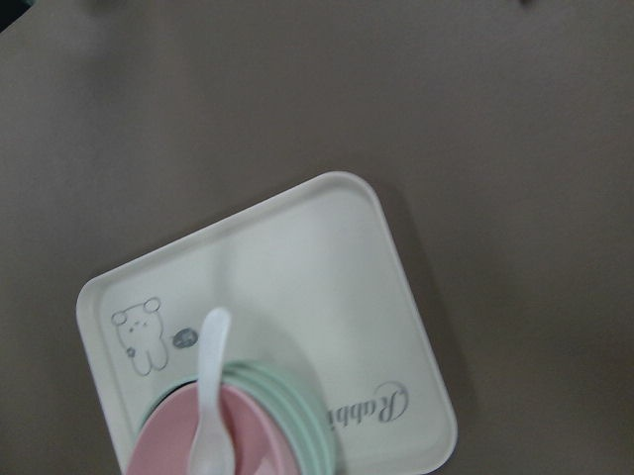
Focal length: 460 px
Quick one: depth of point 291,171?
(1) 35.8 cm
(2) 203.8 cm
(3) 114.2 cm
(4) 63.9 cm
1
How far off is point 367,409 from point 429,252?
(1) 8.3 cm
(2) 12.6 cm
(3) 5.5 cm
2
So how far away from us is point 41,20 in this picture?
(1) 45.3 cm
(2) 28.0 cm
1
Could you figure out which of point 19,366 and point 429,252 is farther away?
(1) point 429,252
(2) point 19,366
2
Compute the depth of point 367,409 in camera coordinates.
(1) 277.6 cm
(2) 34.0 cm
(3) 137.9 cm
(4) 68.5 cm
2
How far is it from point 283,262 over to point 414,342?
(1) 11.6 cm
(2) 7.2 cm
1
How far is point 283,262 from me, looking through this camera?
(1) 22.6 cm
(2) 92.0 cm
(3) 36.1 cm
(4) 57.7 cm
3
What's the camera's distance to point 414,342?
(1) 32.5 cm
(2) 6.9 cm
(3) 15.0 cm
(4) 70.5 cm
1
